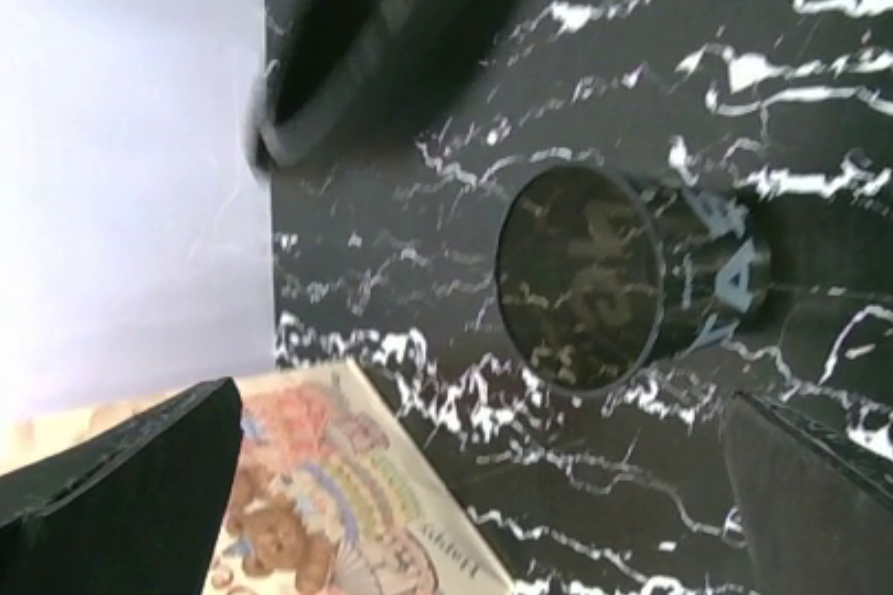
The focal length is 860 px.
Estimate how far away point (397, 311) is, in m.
0.58
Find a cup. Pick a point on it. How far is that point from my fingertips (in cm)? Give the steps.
Where the fingertips would meet: pixel (479, 408), depth ≈ 14.9 cm
Cup: pixel (578, 305), depth ≈ 31.9 cm
Forward = object depth − fingertip depth = 31.9 − 14.9 = 17.0 cm
Right of the fingertips ≈ 3.5 cm
Down from the fingertips ≈ -1.6 cm
Straight-line distance = √(forward² + right² + down²) = √(17.0² + 3.5² + (-1.6)²) = 17.4 cm
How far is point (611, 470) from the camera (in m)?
0.44
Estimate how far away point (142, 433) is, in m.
0.11
